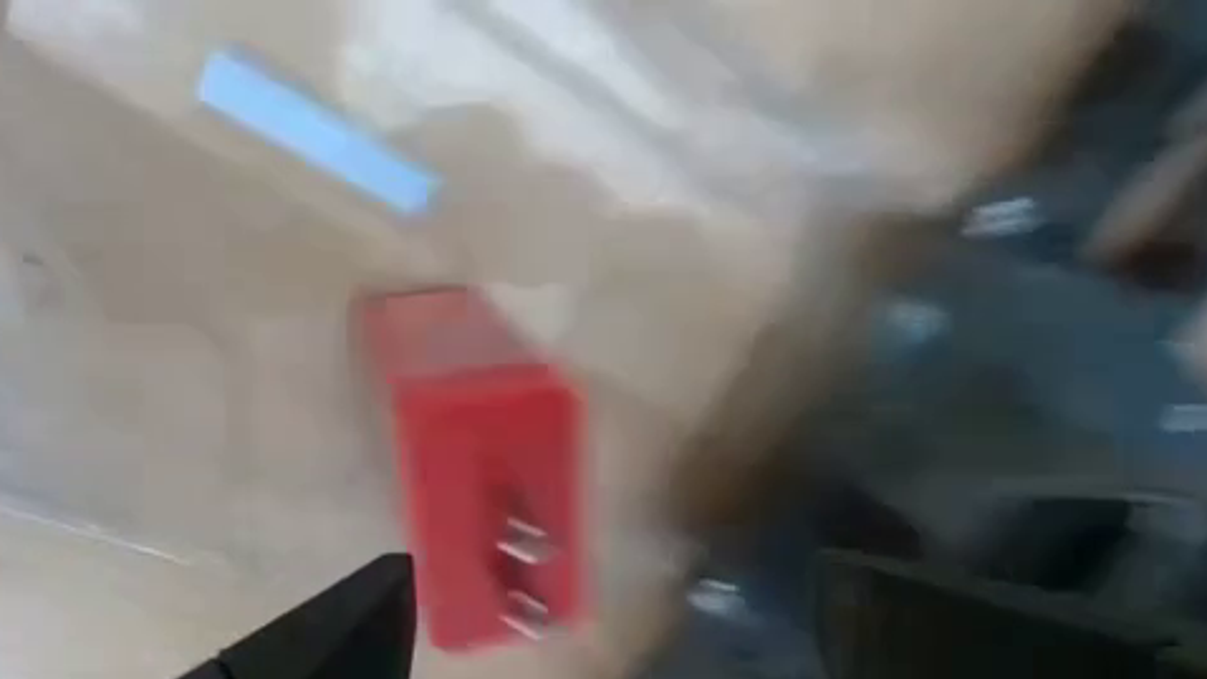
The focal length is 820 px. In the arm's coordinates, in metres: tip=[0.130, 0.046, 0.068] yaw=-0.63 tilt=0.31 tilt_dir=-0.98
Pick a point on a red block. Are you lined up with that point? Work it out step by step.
Red block: pixel (481, 501)
Where the gripper would land: (560, 493)
Offset right in the image ≈ -0.014 m
Offset up in the image ≈ 0.000 m
Image right, in the arm's axes = (cos(yaw), sin(yaw)) = (cos(-0.63), sin(-0.63)) = (0.808, -0.589)
Image up, in the arm's axes = (-sin(yaw), cos(yaw)) = (0.589, 0.808)
Move = offset right · image right + offset up · image up = -0.014 · (0.808, -0.589) + 0.000 · (0.589, 0.808) = (-0.011, 0.008) m
New position = tip + move = (0.130, 0.046) + (-0.011, 0.008) = (0.119, 0.054) m
Length of the move = √((-0.011)² + 0.008²) = 0.014 m
Lined up (within 0.02 m)? 0.014 < 0.02, so yes
